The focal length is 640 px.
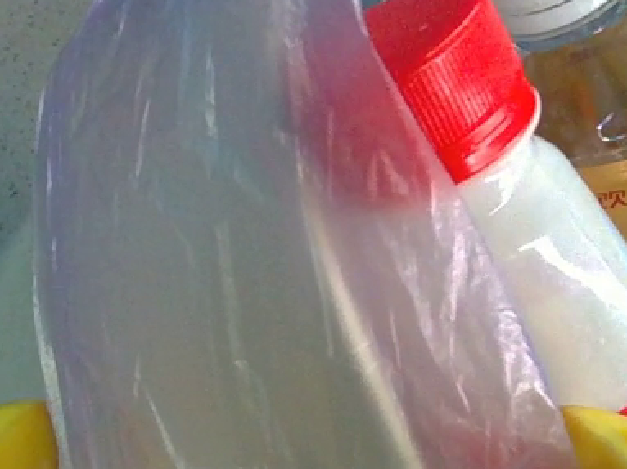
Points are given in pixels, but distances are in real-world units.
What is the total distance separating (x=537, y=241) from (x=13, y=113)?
40.7 cm

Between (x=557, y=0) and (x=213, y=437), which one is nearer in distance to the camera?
(x=213, y=437)

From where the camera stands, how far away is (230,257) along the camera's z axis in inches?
3.20

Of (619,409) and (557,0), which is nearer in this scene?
(619,409)

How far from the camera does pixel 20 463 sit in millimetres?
84

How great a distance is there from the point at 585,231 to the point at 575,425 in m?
0.032

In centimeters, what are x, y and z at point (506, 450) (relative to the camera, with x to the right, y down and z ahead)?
(2.4, 2.7, 8.1)

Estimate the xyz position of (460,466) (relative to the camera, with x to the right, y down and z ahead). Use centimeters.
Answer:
(1.8, 2.9, 8.0)

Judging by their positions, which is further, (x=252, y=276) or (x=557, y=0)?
(x=557, y=0)

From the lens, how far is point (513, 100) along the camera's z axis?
9.8cm

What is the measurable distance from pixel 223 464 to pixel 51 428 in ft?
0.095

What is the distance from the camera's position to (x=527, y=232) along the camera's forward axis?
9.9 centimetres

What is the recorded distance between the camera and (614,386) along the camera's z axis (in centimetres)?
10.2

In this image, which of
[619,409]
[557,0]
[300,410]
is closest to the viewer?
[300,410]

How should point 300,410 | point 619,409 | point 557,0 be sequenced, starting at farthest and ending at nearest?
point 557,0, point 619,409, point 300,410

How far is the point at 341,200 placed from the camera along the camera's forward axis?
0.262ft

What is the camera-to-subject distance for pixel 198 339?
0.269 ft

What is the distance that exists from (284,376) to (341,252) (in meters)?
0.017

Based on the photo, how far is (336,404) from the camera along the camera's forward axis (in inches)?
3.06

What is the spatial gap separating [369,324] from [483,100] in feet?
0.130

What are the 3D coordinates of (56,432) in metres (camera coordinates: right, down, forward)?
(-0.037, 0.028, 0.090)

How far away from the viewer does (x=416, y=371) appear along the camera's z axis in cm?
7.9

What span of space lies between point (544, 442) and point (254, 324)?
4.0cm
